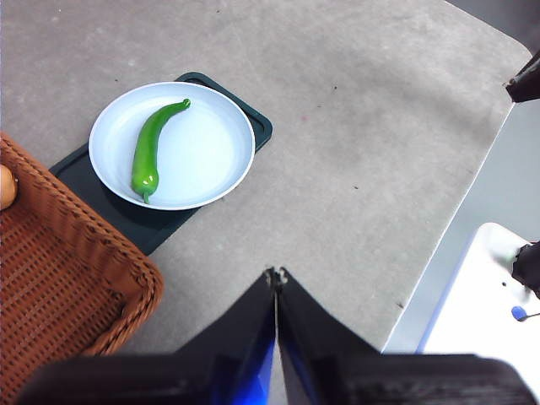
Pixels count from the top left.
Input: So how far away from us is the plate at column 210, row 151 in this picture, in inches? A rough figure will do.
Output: 20
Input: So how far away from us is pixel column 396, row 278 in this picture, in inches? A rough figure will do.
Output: 18
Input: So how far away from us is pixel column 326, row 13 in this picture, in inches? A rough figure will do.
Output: 28
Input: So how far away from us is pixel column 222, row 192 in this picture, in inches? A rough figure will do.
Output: 18
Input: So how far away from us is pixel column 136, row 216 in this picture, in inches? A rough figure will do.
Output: 18
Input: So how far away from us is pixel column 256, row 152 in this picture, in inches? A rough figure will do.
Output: 21
